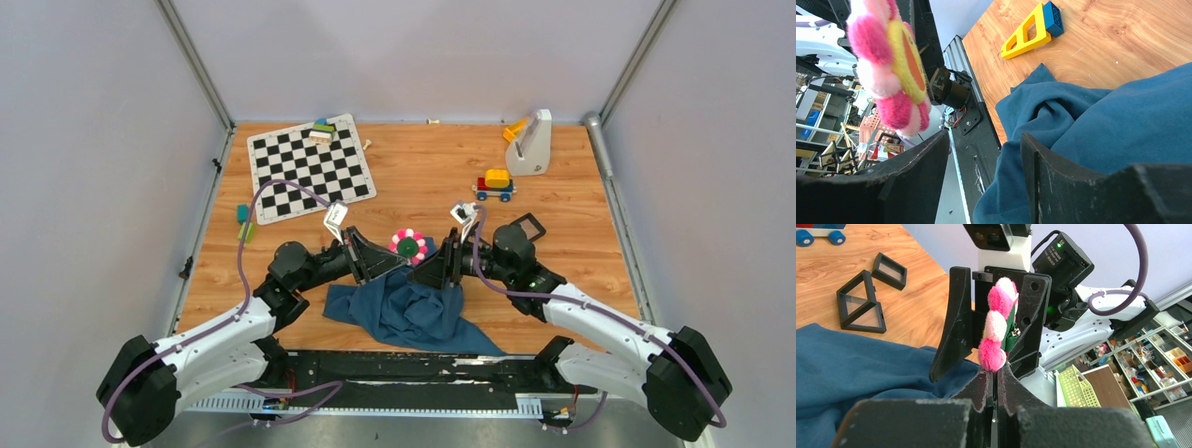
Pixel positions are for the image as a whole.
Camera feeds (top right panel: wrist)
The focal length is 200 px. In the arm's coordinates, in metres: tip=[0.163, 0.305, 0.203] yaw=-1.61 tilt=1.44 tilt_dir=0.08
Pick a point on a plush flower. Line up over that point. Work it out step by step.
Plush flower: at (896, 65)
Going straight down, the gripper lands at: (1005, 143)
Offset right in the image ≈ 0.033 m, ignoring height (the point only appears left of the landing spot because of the viewpoint)
Offset up in the image ≈ -0.006 m, ignoring height (the point only appears above the landing spot because of the viewpoint)
Image right, in the arm's axes = (cos(yaw), sin(yaw)) = (cos(-1.61), sin(-1.61)) = (-0.039, -0.999)
Image up, in the arm's axes = (-sin(yaw), cos(yaw)) = (0.999, -0.039)
Move = offset right * image right + offset up * image up = 0.033 * (-0.039, -0.999) + (-0.006) * (0.999, -0.039) = (-0.007, -0.033) m
New position = tip + move = (0.163, 0.305) + (-0.007, -0.033) = (0.156, 0.272) m
Distance to move = sqrt((-0.007)^2 + (-0.033)^2) = 0.034 m
Already lined up (within 0.02 m)? 0.034 >= 0.02, so no
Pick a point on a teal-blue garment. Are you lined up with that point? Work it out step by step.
Teal-blue garment: at (1100, 131)
Going straight down, the gripper lands at: (1005, 143)
Offset right in the image ≈ 0.061 m
Offset up in the image ≈ 0.008 m
Image right, in the arm's axes = (cos(yaw), sin(yaw)) = (cos(-1.61), sin(-1.61)) = (-0.039, -0.999)
Image up, in the arm's axes = (-sin(yaw), cos(yaw)) = (0.999, -0.039)
Move = offset right * image right + offset up * image up = 0.061 * (-0.039, -0.999) + 0.008 * (0.999, -0.039) = (0.006, -0.061) m
New position = tip + move = (0.163, 0.305) + (0.006, -0.061) = (0.169, 0.244) m
Distance to move = sqrt(0.006^2 + (-0.061)^2) = 0.061 m
Lined up (within 0.02 m)? 0.061 >= 0.02, so no
